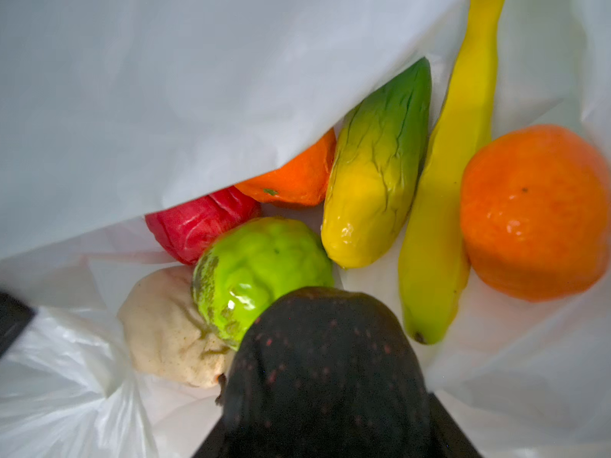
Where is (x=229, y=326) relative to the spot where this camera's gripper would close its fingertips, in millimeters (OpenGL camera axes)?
(-46, 8, -39)

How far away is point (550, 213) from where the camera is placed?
3.53 inches

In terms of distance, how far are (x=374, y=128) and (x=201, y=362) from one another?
155mm

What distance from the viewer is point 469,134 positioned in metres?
0.124

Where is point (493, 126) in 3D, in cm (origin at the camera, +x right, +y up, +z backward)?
(11.5, 5.9, -14.7)

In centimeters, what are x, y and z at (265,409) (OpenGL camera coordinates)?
(-1.0, -4.2, -6.3)

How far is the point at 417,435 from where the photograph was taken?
6.0 cm

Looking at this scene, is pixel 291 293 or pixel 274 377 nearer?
pixel 274 377

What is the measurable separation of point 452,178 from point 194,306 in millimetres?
160

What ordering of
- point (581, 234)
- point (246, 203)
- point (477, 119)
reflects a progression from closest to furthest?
point (581, 234), point (477, 119), point (246, 203)

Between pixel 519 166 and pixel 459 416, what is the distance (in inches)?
5.32

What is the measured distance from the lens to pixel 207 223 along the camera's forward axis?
0.157 meters

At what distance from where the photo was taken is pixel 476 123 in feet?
0.406

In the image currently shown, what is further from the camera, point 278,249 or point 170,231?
point 170,231

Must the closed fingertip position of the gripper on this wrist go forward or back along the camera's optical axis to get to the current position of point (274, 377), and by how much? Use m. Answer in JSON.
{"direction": "back", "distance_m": 0.025}

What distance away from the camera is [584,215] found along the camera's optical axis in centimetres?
8.7

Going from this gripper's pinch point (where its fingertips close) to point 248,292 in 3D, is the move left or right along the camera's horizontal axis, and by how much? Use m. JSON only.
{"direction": "left", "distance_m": 0.036}

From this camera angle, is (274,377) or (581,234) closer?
(274,377)

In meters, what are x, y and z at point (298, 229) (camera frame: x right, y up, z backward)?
(-0.003, -0.001, -0.143)

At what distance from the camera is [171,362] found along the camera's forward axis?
0.157m

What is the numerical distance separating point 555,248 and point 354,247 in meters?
0.082

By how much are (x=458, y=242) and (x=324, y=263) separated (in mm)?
70

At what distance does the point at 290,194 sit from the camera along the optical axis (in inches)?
5.75

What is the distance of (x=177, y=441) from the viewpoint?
0.605 feet

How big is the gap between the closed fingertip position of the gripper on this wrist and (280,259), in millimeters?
60

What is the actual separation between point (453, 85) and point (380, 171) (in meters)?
0.060

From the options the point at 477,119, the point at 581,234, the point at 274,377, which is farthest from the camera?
the point at 477,119
